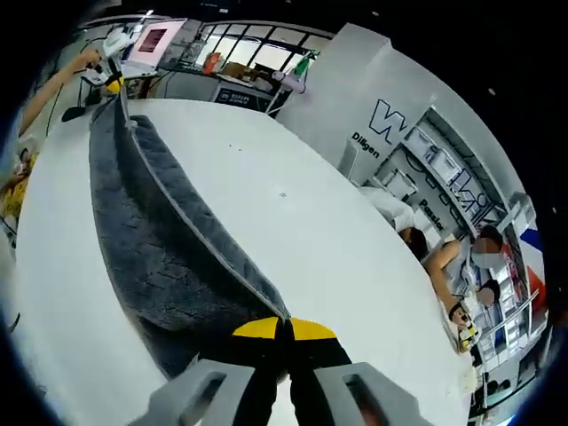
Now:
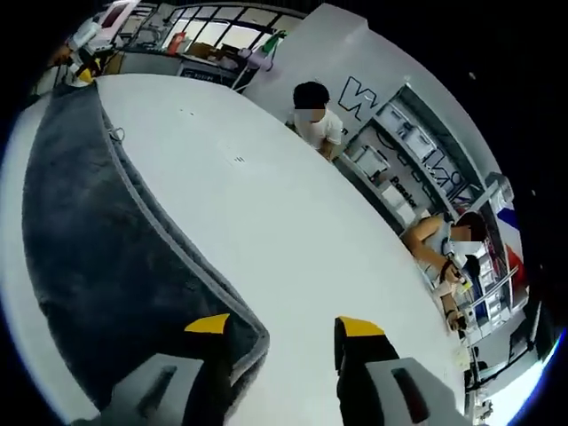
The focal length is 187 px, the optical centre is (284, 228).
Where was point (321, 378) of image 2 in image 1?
hidden
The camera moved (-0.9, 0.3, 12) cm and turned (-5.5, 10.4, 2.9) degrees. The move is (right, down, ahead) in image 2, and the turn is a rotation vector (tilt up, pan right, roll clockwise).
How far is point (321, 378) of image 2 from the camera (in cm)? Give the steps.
In image 1: hidden, so can't triangulate
Estimated depth ≈ 14.6 cm
